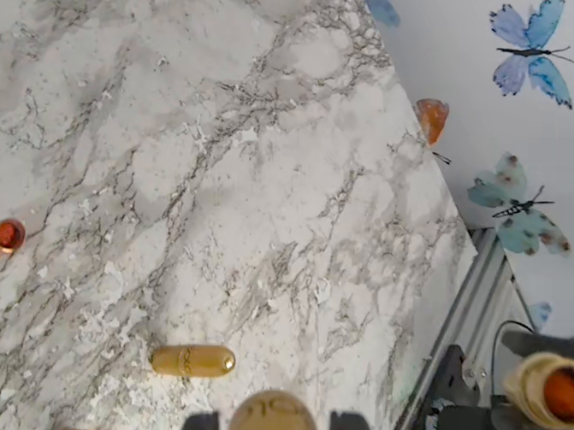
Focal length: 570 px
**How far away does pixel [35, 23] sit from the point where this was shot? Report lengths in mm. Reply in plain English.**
Pixel [35, 23] is at a depth of 369 mm.

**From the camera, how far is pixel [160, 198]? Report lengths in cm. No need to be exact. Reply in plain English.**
Pixel [160, 198] is at a depth of 43 cm.

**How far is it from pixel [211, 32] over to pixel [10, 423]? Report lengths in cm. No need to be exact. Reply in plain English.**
Measured in 3D, the distance from pixel [211, 32] to pixel [10, 423] is 31 cm.

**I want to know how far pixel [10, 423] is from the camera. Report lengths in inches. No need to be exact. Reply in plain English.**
Pixel [10, 423] is at a depth of 13 in.

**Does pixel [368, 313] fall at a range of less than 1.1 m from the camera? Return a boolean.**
true

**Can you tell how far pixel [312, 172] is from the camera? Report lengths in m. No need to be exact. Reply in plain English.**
Seen from the camera, pixel [312, 172] lies at a depth of 0.57 m.

